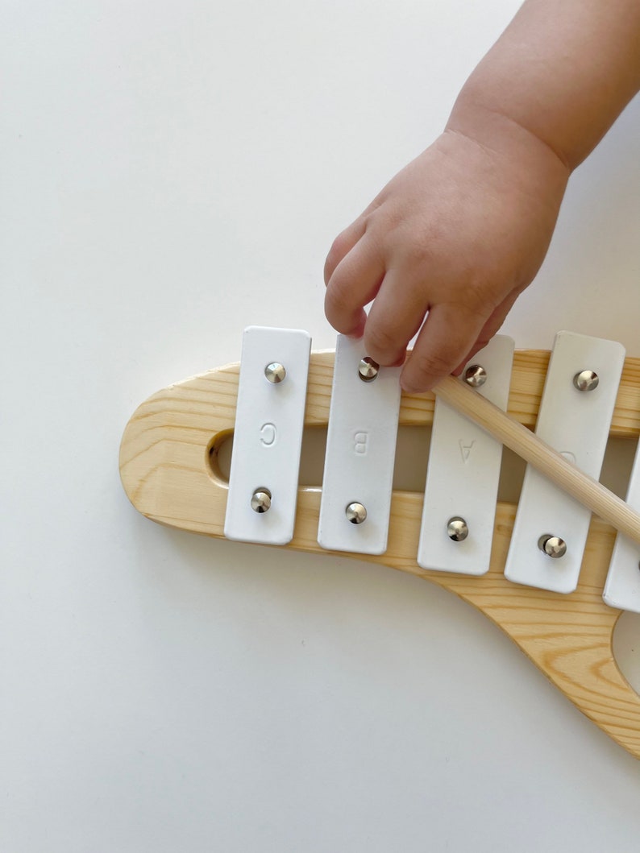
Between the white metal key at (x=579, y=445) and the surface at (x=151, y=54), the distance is 0.211 m.
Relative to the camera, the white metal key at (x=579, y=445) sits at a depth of 0.369 m.
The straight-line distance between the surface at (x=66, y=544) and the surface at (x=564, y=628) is 0.181 m.
